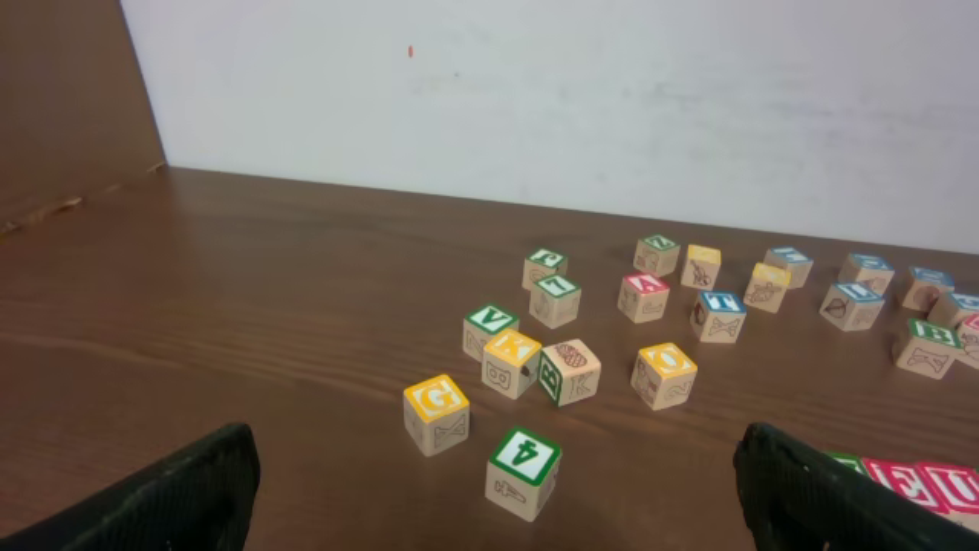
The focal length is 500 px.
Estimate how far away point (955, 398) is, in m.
0.359
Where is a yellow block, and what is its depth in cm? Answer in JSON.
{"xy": [511, 346], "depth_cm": 33.7}
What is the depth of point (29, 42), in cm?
49.5
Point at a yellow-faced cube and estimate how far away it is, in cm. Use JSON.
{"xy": [436, 404], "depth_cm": 28.8}
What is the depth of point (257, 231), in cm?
52.8
